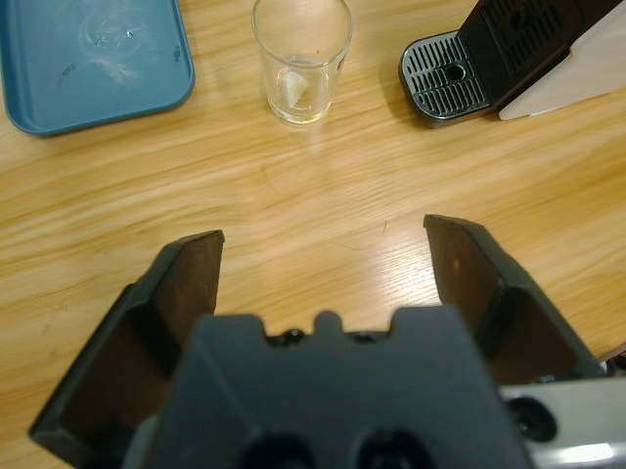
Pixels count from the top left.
1. The surface at [70, 242] and the surface at [606, 139]: which of them is farther from the lens?
surface at [606, 139]
2. From the camera, how far is the surface at [122, 271]? [centimeters] Round it. Just the number.
26
3. What's the depth to the surface at [259, 116]? [centimeters] Round it. Just the number.
28
4. Find the distance between the surface at [175, 123] and the camera. [centimeters] Round it. Just the number.
27
5. camera to the surface at [451, 207] distance pls
[centimeters] Round it. Just the number.
30
6. What's the distance from my viewpoint to the surface at [481, 112]? [centimeters] Round it. Just the number.
29
